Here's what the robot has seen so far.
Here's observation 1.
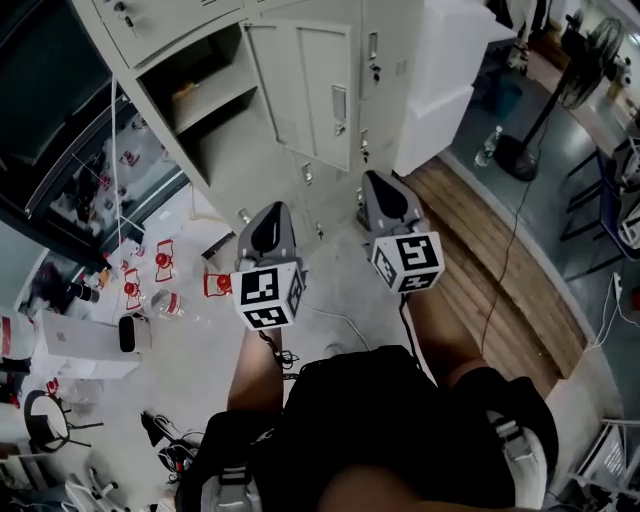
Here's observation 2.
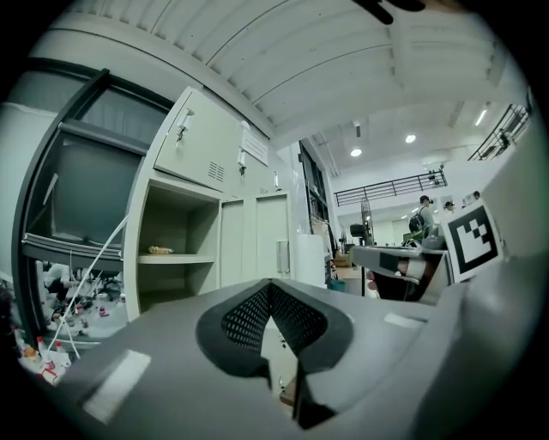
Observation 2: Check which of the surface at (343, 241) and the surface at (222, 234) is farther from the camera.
the surface at (343, 241)
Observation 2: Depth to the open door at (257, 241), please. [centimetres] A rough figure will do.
40 cm
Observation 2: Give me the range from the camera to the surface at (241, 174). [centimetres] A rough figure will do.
56 cm
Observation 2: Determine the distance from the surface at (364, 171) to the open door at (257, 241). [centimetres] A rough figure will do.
703 cm
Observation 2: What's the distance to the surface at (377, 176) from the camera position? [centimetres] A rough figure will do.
489 cm
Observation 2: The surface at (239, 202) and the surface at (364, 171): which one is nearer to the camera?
the surface at (239, 202)
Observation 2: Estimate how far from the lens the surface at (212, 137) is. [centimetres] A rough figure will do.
44 cm
